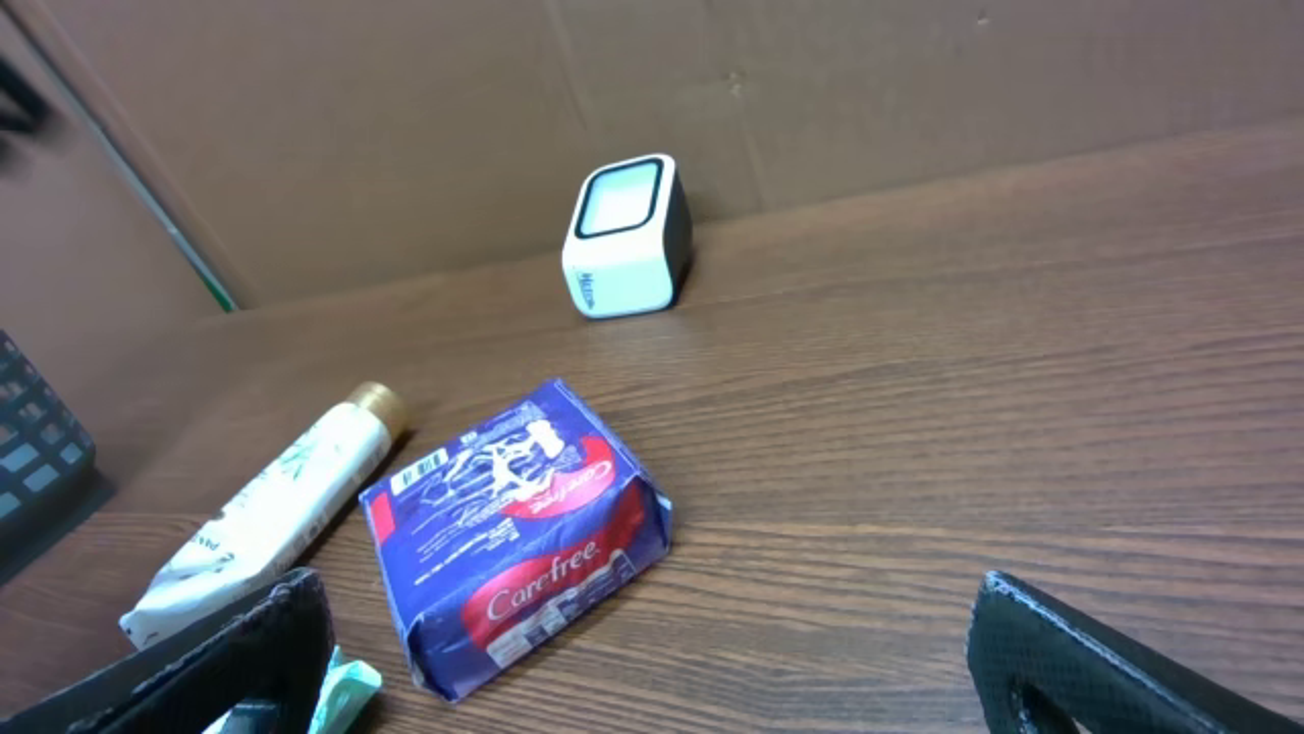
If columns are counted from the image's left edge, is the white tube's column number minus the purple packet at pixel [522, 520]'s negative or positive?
negative
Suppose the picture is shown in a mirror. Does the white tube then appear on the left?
no
